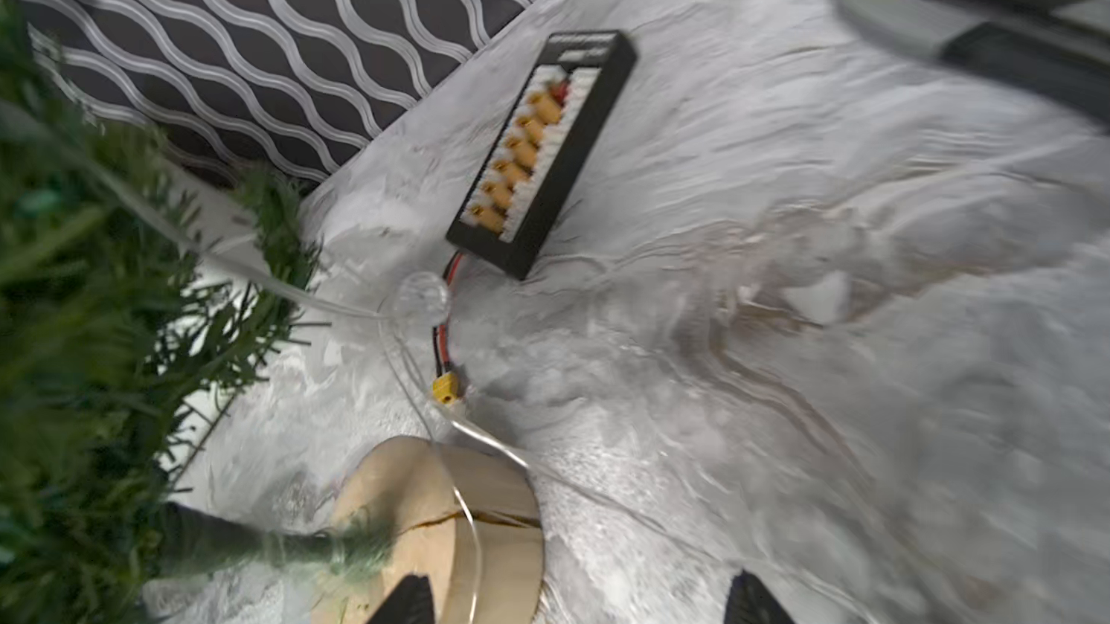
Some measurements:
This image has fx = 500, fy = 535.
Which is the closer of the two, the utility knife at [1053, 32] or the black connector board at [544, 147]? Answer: The nearer one is the utility knife.
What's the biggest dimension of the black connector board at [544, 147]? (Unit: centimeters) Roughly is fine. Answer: It's 14 cm long.
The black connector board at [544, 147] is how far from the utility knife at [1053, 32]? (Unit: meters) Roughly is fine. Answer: They're about 0.22 m apart.
